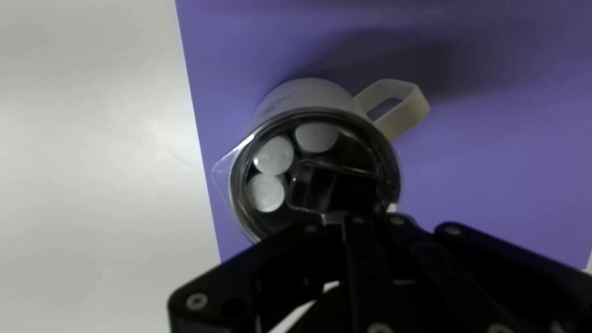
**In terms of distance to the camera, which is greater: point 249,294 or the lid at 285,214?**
the lid at 285,214

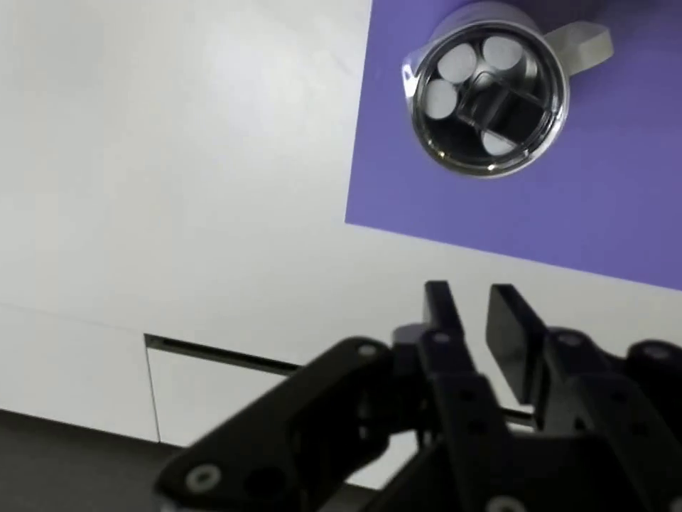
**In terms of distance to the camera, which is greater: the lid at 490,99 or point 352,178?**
point 352,178

